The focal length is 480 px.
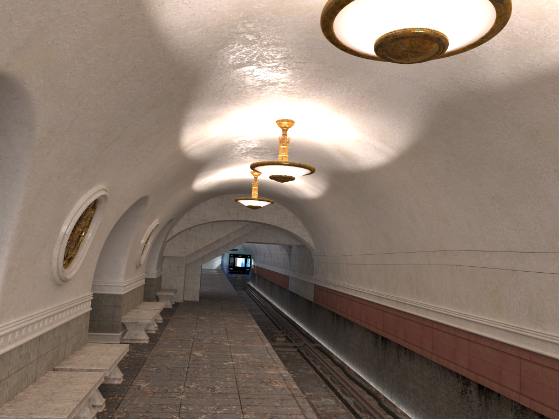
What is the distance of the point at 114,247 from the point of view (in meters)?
9.81

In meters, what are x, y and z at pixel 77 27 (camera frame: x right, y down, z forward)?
(-1.19, -1.08, 2.86)

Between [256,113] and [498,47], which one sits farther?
[256,113]

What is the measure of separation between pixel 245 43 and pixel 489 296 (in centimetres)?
476

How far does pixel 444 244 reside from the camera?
7680mm

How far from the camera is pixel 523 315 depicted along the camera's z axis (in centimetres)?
597

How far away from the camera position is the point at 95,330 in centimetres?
968

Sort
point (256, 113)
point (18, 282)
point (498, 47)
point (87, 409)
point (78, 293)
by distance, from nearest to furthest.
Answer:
point (498, 47), point (18, 282), point (87, 409), point (78, 293), point (256, 113)

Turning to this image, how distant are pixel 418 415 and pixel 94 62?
8.27 metres

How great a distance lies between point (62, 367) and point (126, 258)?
4393 millimetres

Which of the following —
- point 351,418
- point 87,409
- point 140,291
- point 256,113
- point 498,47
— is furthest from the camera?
point 140,291

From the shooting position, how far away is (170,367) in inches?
314

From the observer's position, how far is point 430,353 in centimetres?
835

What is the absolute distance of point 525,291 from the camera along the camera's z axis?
19.3 ft

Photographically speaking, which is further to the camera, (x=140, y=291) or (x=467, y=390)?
(x=140, y=291)

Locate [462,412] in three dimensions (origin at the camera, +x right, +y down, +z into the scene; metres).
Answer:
(2.80, 3.11, 7.42)

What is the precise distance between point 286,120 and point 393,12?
4.98 meters

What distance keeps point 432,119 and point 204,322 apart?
9.46m

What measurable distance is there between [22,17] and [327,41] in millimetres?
2905

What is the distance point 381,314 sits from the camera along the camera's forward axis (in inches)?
427

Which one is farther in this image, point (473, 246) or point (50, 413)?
point (473, 246)

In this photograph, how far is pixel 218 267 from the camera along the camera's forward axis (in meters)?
54.1

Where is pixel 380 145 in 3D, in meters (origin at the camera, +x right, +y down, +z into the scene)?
(1.52, -0.96, 7.28)
